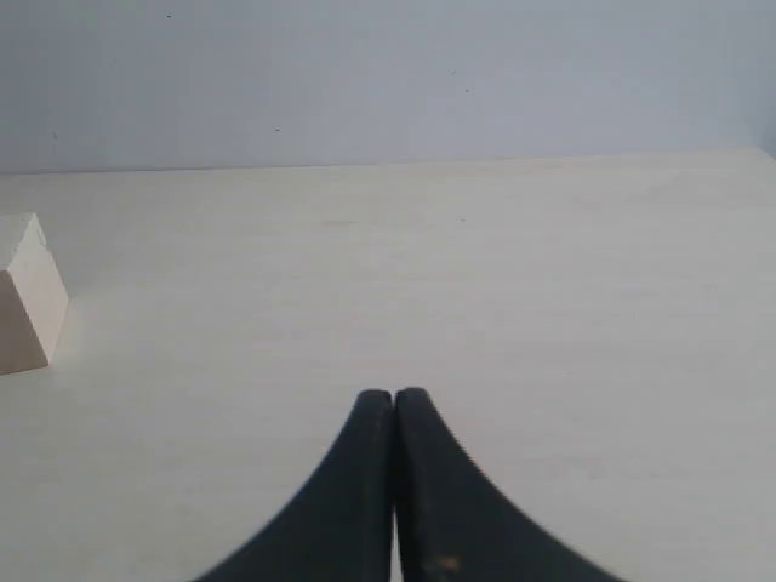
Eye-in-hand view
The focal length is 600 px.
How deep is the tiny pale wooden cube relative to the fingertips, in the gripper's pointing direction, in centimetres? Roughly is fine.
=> 28 cm
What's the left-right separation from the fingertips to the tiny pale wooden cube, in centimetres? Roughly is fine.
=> left: 24 cm
